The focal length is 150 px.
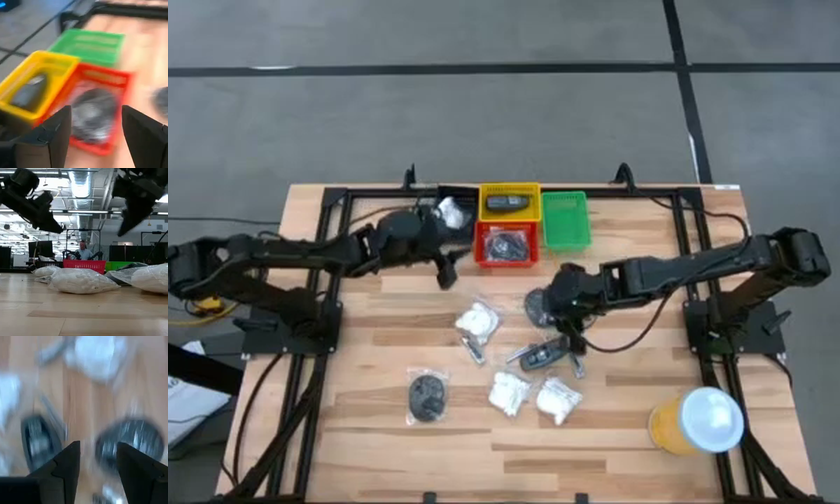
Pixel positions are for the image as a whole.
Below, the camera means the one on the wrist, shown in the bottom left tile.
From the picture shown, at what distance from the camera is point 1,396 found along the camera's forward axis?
20.8cm

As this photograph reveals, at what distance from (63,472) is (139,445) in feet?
0.538

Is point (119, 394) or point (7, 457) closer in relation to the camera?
point (7, 457)

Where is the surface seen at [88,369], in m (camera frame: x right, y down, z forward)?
(0.007, -0.078, 0.232)

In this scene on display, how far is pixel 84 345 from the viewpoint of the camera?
21.5 cm

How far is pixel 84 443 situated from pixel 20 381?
5.32 inches

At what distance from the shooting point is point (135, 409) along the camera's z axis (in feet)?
0.733

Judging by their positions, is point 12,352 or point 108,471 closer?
point 108,471

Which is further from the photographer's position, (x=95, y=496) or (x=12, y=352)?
(x=12, y=352)

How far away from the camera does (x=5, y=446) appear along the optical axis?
20.8cm

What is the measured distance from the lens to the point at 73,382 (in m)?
0.233

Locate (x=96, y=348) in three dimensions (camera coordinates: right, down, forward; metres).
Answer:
(0.018, -0.103, 0.216)

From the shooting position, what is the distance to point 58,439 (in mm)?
187

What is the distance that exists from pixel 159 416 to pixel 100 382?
102mm

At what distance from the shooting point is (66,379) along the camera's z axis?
0.767ft

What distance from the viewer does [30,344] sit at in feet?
0.809

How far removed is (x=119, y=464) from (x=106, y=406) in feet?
0.451
